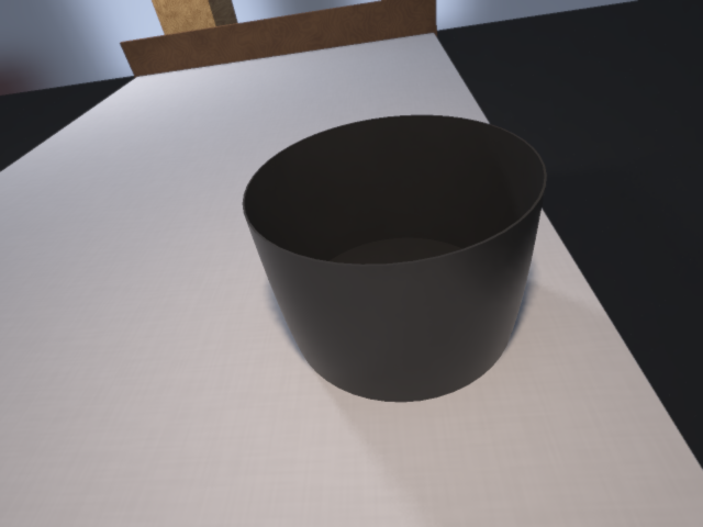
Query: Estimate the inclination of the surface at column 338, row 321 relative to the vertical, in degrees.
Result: 1
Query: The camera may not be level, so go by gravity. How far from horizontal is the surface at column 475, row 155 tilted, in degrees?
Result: 90
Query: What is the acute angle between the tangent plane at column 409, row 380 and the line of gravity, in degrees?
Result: 4
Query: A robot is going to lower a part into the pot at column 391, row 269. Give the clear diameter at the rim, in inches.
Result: 10.0
